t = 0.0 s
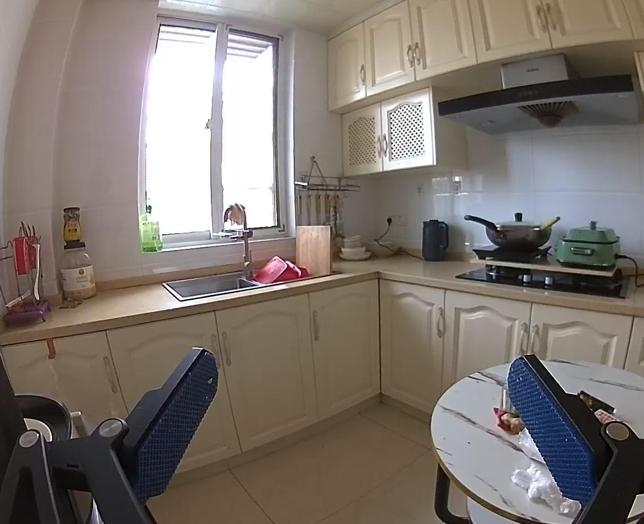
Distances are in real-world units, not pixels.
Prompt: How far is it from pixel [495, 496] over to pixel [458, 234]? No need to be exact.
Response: 6 feet

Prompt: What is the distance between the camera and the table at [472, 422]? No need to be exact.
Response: 2 feet

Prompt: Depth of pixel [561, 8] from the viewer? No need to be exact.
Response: 3 feet

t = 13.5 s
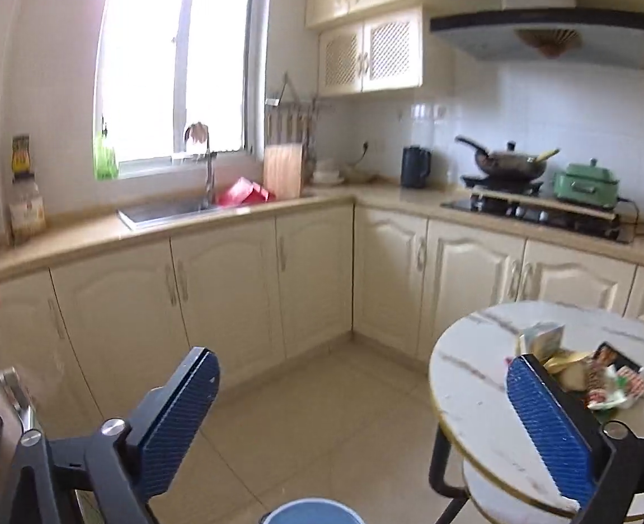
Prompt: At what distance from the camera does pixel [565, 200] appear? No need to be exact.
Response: 3 feet

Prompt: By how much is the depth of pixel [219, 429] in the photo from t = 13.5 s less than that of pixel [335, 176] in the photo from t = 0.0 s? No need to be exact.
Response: 3 feet

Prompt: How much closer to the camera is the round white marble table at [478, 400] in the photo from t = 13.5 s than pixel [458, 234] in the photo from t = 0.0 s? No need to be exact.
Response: 5 feet

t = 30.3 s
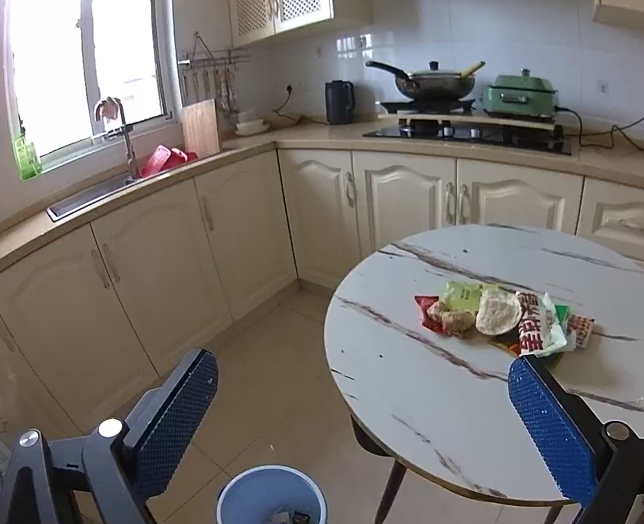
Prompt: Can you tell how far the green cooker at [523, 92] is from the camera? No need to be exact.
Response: 3 feet

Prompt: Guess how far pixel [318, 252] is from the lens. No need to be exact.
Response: 6 feet

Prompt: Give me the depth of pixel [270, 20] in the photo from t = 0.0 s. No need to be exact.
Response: 6 feet

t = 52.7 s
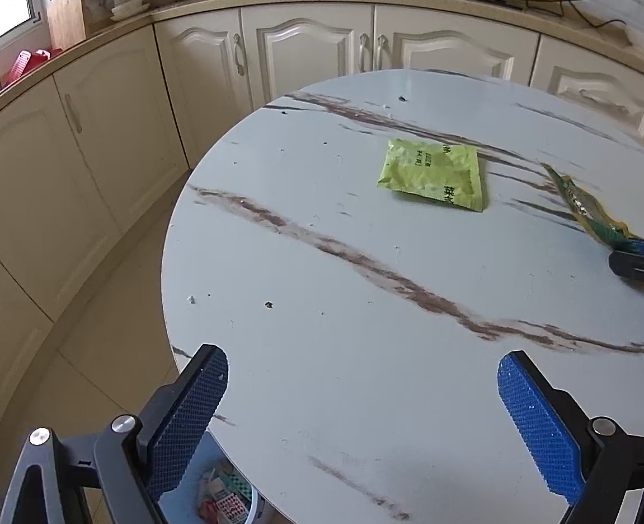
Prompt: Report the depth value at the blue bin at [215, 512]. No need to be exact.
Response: 2 feet

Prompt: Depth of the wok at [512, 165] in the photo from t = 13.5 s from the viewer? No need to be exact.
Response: 4 feet

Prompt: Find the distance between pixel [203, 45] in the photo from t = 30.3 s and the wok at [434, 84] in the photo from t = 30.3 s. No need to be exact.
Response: 4 feet

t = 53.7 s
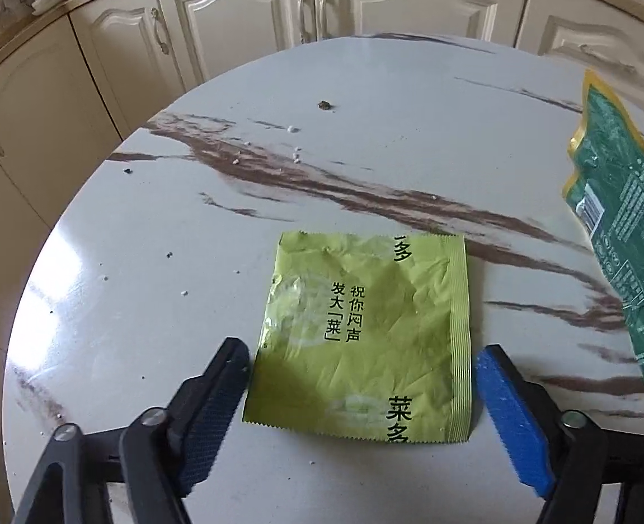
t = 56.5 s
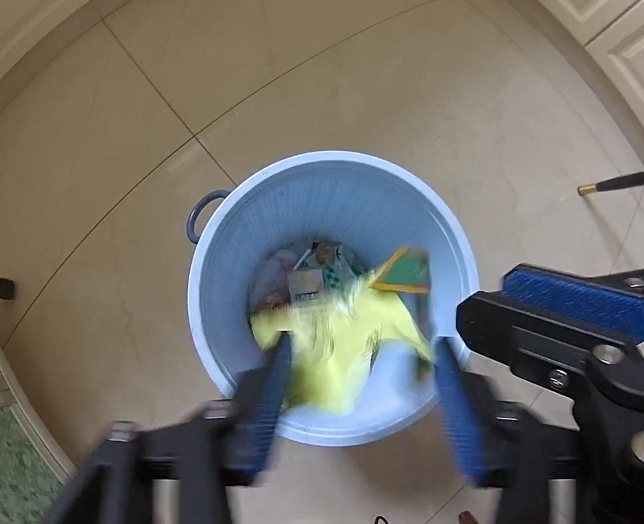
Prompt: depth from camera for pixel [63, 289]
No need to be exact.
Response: 2 feet

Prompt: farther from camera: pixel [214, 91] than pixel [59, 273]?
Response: Yep

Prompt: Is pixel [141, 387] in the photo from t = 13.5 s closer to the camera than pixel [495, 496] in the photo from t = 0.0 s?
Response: Nope

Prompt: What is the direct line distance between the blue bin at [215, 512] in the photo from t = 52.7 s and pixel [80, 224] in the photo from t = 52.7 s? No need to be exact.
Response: 3 feet

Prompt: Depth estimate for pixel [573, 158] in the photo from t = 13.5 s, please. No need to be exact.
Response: 4 feet

